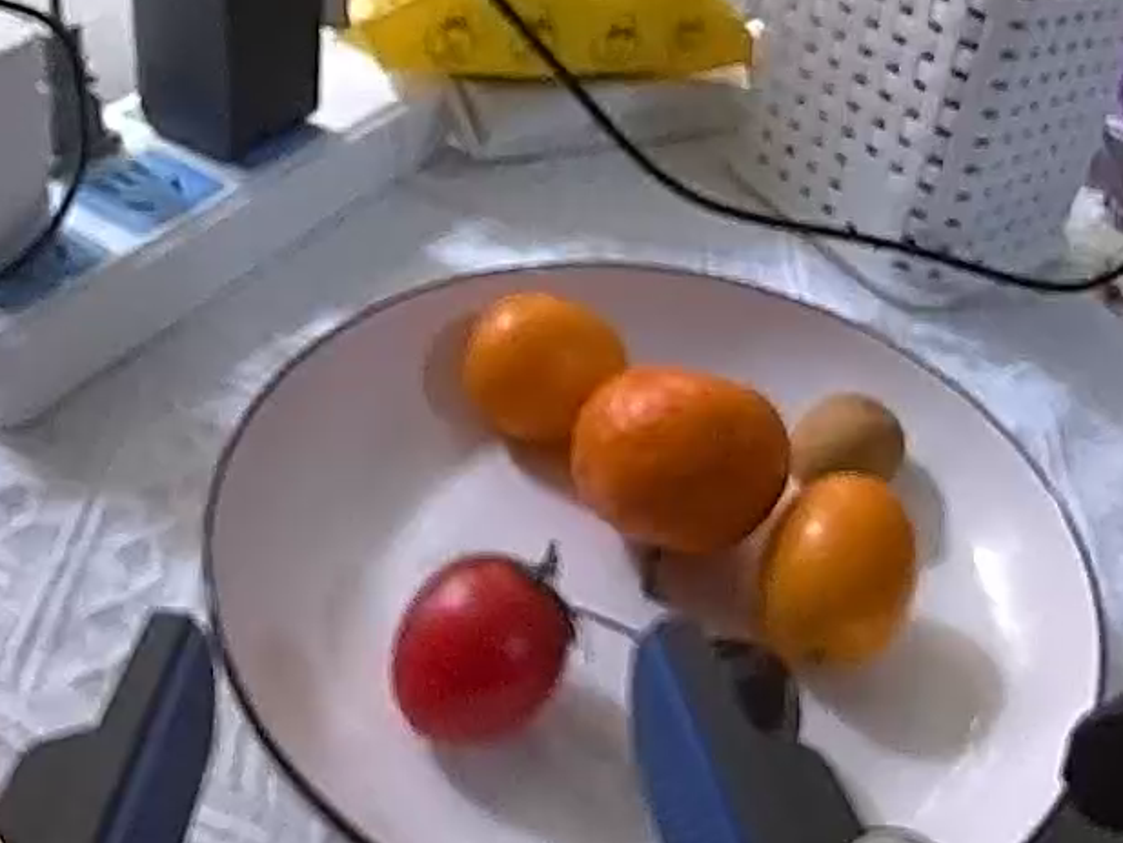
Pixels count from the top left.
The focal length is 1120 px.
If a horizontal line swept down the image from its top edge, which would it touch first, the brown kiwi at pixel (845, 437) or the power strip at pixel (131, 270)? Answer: The power strip
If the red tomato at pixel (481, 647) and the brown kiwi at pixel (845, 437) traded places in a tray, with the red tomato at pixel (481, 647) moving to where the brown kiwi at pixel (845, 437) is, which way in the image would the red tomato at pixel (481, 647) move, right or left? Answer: Right
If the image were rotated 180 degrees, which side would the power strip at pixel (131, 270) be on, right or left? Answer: Right
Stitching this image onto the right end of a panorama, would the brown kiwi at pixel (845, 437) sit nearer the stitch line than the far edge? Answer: No
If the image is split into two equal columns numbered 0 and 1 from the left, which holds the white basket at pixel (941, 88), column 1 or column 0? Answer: Column 1
